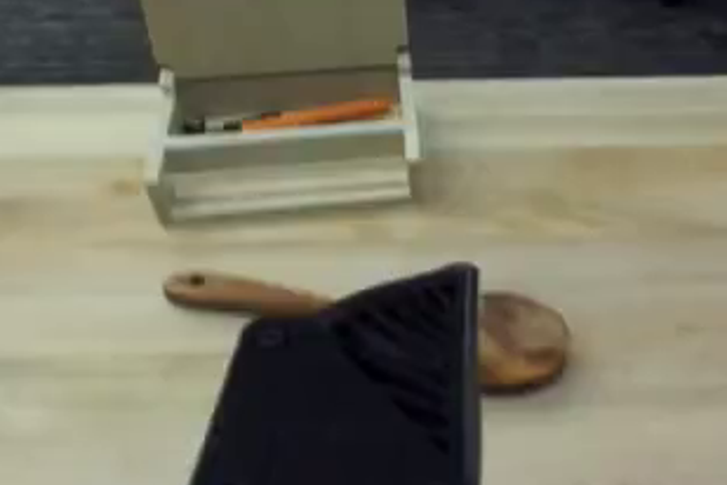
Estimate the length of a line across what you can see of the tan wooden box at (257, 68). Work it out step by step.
Real span ≈ 18.4 cm
Edges: (160, 75), (407, 58)
Apparent span = √((407 − 160)² + (75 − 58)²) = 248 px
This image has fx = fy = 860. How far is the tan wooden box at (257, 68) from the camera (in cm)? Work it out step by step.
Depth = focal length × real span ÷ apparent span = 860 × 18.4 ÷ 248 = 63.8 cm
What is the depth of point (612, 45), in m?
2.085
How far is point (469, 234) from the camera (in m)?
0.569
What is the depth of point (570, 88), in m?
0.676
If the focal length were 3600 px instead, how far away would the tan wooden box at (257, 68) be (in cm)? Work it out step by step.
Depth = focal length × real span ÷ apparent span = 3600 × 18.4 ÷ 248 = 267.1 cm
